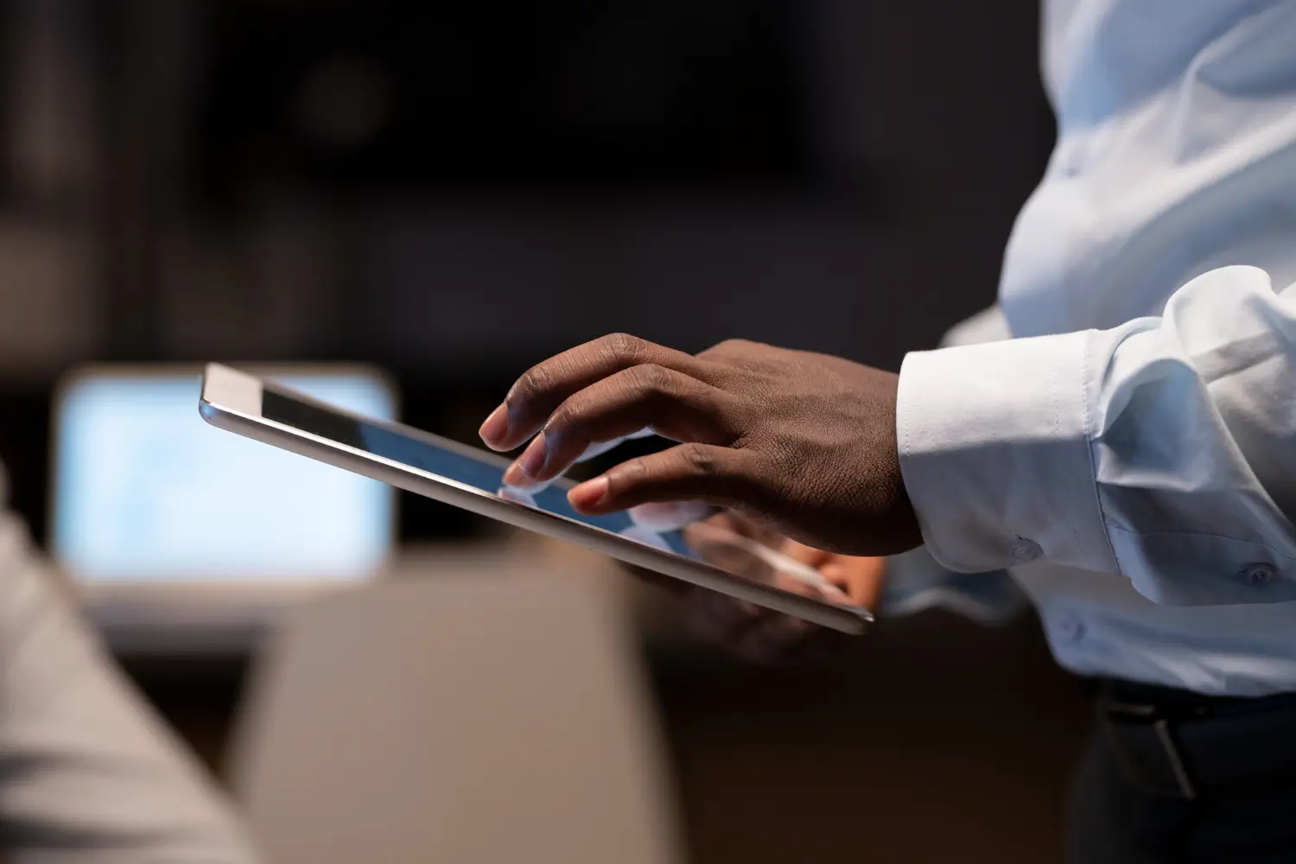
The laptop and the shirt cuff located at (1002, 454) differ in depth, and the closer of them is the shirt cuff.
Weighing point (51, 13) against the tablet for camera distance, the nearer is the tablet.
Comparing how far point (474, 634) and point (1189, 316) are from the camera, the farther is point (474, 634).
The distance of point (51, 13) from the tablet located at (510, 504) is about 179.8 cm.
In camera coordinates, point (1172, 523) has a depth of 52.6 cm.
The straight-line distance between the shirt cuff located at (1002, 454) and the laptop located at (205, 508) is 138.7 cm.
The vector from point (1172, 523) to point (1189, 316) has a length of 6.3 cm.
